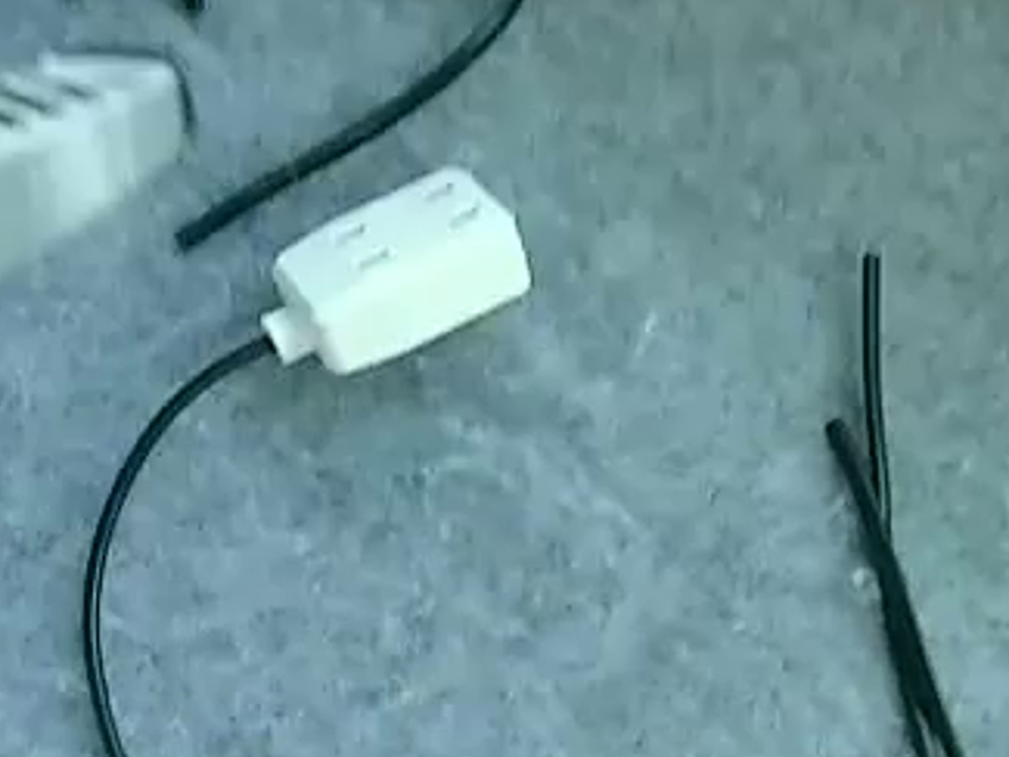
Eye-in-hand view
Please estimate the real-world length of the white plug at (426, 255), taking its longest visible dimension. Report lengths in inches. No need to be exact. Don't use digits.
two inches
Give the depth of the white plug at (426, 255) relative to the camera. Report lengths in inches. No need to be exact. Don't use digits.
eleven inches
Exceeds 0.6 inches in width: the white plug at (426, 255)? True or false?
true
